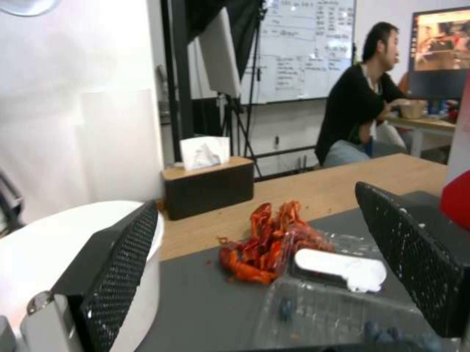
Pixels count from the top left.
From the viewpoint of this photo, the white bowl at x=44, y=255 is 34.7 centimetres away.
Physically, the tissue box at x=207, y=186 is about 22.7 centimetres in length.
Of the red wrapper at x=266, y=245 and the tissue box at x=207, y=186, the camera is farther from the tissue box.
